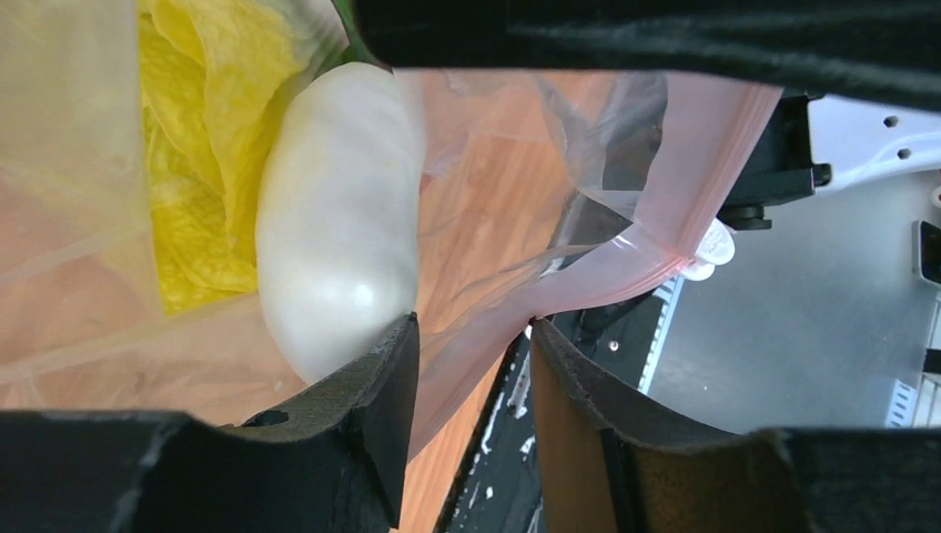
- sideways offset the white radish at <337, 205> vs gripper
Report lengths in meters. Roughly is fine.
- left: 0.04 m
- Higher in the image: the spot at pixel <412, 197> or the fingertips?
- the spot at pixel <412, 197>
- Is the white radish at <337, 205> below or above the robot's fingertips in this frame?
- above
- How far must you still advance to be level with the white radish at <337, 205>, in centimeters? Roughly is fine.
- roughly 2 cm
